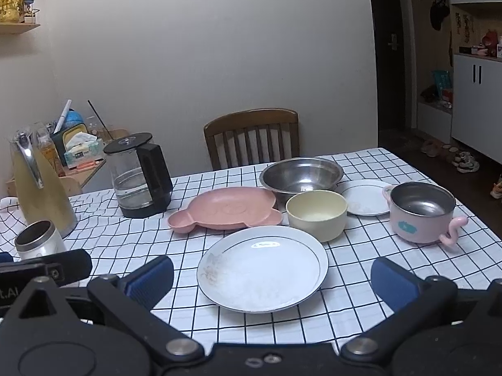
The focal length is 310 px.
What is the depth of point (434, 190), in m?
0.52
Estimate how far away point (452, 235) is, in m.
0.43
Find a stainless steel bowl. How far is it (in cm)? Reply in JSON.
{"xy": [287, 177], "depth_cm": 73.6}
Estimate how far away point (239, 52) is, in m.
1.29
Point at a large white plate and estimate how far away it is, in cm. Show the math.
Pixel: (260, 270)
Edges: (197, 278), (327, 261)
Span in pixels = sqrt((327 - 197)**2 + (278 - 261)**2) = 131 px
True span ~ 20.3 cm
Depth = focal length * true span / span in pixels = 310 * 20.3 / 131 = 48.0 cm
